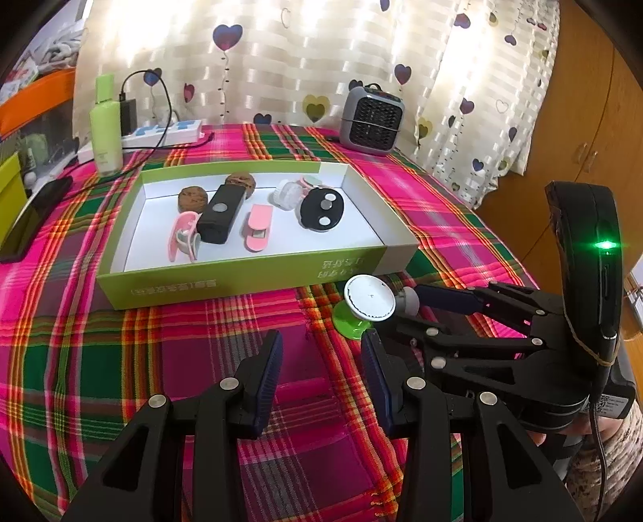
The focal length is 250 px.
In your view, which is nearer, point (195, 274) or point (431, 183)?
point (195, 274)

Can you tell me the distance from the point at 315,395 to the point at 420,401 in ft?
0.255

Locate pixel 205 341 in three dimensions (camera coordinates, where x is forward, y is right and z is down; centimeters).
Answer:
(13.6, -7.1, 4.1)

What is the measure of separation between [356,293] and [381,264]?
57mm

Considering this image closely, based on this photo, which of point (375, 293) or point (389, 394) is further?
point (375, 293)

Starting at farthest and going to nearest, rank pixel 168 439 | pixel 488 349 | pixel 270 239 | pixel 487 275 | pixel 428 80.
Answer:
pixel 428 80 > pixel 487 275 > pixel 270 239 > pixel 488 349 > pixel 168 439

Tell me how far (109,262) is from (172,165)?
0.676 feet

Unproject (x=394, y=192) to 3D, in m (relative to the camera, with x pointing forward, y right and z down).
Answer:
(0.336, 0.107, -0.117)

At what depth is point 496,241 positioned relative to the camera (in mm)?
324

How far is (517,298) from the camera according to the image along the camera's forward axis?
139 millimetres

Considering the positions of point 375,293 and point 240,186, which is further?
point 240,186

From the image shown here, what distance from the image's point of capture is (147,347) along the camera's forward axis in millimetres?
121

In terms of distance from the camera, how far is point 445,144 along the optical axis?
28.55 inches

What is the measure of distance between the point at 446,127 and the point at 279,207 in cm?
67.6

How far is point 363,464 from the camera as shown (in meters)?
0.104

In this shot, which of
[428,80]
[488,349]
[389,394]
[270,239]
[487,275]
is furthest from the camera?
[428,80]

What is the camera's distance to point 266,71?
1.290 ft

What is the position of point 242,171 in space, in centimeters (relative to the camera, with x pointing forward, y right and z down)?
(23.5, -8.3, -10.7)

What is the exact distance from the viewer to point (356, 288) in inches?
5.88

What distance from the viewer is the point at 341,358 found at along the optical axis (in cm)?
14.9

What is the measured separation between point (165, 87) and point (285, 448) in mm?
616

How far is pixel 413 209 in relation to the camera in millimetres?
311

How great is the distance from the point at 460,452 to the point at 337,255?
0.162m
